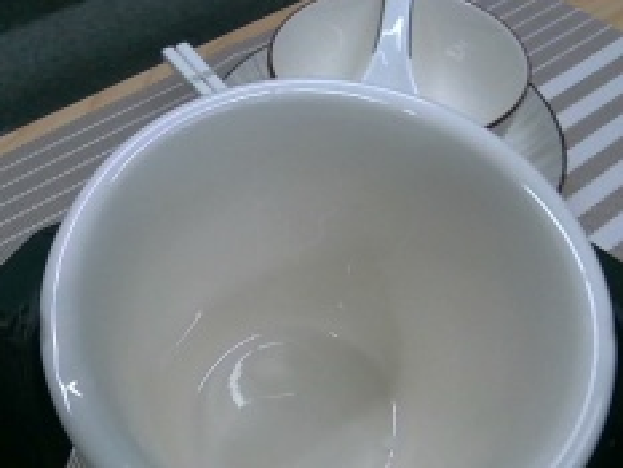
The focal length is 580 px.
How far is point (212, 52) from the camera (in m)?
0.391
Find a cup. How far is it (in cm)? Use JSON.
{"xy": [330, 316], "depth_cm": 11.5}
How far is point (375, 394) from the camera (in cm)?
10.8
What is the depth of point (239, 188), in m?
0.099
